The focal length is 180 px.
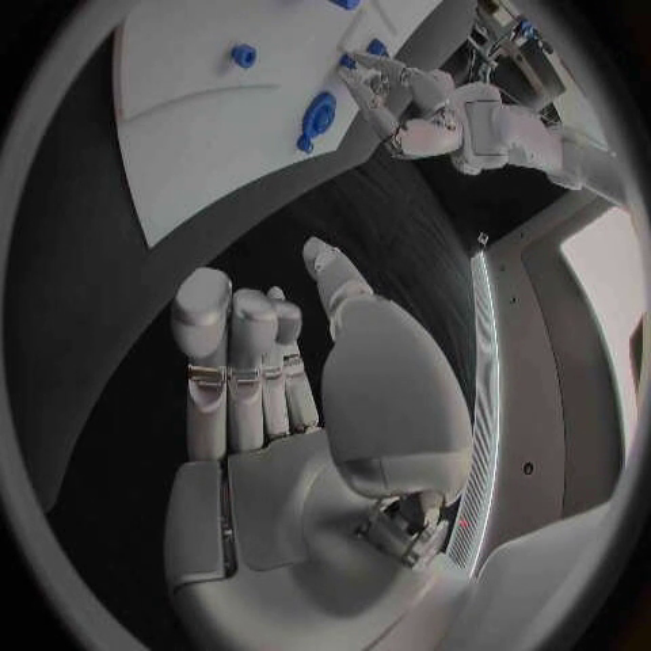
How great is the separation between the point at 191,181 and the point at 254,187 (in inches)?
5.33

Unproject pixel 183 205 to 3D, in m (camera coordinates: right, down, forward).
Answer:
(-0.143, -0.100, 0.143)

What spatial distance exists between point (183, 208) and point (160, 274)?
9.1 cm

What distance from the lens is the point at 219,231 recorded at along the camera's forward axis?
9.79 inches

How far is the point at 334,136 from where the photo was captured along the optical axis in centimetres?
30.1

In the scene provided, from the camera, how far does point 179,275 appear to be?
0.226 meters

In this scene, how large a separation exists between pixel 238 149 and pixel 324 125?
0.134 metres

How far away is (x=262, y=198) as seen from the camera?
0.966 feet

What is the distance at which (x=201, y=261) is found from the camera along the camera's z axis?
25.3cm

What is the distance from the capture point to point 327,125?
0.209m

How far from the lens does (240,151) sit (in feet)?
0.517

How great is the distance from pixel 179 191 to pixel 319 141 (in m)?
0.267

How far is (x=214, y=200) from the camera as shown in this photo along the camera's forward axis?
0.601 feet

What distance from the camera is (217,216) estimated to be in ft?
0.731

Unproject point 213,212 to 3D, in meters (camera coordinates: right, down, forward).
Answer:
(-0.148, -0.125, 0.210)

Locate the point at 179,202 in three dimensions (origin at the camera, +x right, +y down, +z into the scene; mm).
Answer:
(-142, -99, 136)
